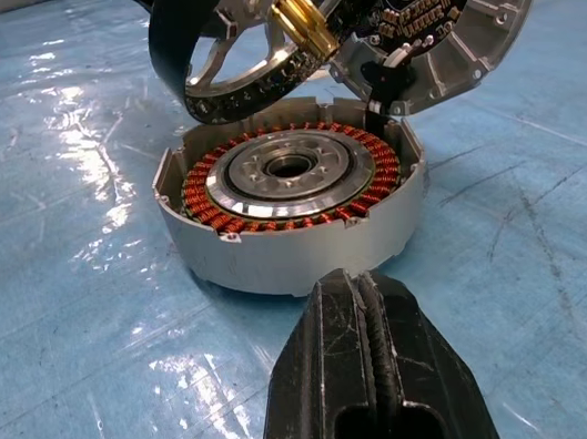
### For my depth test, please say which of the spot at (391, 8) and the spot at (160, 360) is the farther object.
The spot at (391, 8)

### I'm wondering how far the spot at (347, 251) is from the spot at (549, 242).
7.3 cm

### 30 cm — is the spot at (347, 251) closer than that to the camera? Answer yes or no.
Yes

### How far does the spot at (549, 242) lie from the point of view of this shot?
14.4 cm

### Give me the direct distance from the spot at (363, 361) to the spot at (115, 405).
8.9 cm

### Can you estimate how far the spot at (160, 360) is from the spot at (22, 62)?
42.9 cm

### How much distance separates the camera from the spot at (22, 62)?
43.8 cm

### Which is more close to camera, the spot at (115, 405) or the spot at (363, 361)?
The spot at (363, 361)

